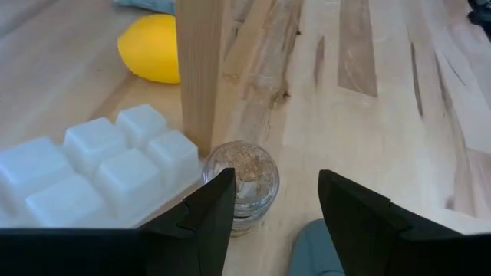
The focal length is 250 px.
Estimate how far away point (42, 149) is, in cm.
11.7
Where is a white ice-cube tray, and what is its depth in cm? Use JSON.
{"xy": [93, 183], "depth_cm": 12.2}
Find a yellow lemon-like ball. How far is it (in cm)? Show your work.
Location: (147, 42)
Opposite edges: (145, 17), (149, 79)
Span in the image = √((149 − 145)² + (79 − 17)²) = 62 px
Real span ≈ 4.5 cm
Depth = focal length × real span / span in the image = 250 × 4.5 / 62 = 18.1 cm
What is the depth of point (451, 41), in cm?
34.8
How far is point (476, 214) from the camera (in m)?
0.19
